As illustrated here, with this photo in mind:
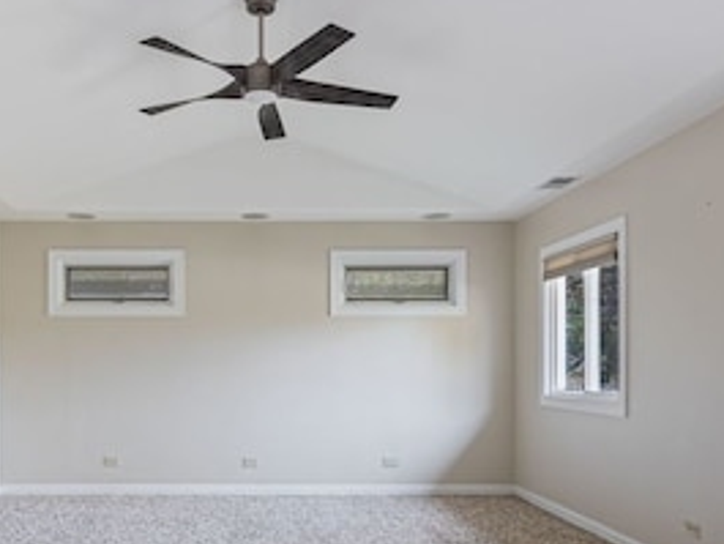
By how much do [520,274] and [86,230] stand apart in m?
3.77

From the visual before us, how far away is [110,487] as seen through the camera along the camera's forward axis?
18.3 feet

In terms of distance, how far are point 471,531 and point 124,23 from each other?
3760 millimetres

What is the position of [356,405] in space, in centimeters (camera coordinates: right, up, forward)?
(-9, -119, 601)

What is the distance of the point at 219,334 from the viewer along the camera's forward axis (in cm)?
591

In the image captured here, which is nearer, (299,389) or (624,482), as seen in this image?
(624,482)

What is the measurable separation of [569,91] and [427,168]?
1746 millimetres

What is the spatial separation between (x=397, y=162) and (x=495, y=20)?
7.41 ft

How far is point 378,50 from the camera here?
392cm

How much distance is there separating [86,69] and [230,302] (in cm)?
257

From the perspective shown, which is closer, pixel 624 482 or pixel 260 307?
pixel 624 482

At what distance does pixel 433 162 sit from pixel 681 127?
5.65ft

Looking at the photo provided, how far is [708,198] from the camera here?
154 inches

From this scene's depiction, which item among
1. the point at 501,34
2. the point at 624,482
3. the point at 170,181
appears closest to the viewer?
the point at 501,34

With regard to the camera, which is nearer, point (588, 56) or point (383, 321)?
point (588, 56)

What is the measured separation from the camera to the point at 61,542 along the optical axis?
13.1 ft

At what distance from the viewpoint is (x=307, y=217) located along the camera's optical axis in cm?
605

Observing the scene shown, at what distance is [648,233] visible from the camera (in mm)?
4429

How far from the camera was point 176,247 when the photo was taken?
595 centimetres

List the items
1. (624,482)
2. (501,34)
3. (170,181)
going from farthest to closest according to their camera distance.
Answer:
(170,181), (624,482), (501,34)

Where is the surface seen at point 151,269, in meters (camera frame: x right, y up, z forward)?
(-1.89, 0.01, 5.94)

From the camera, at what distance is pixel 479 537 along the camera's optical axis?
4552 mm

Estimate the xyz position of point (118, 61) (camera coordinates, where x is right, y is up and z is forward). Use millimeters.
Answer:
(-1369, 1135, 3851)
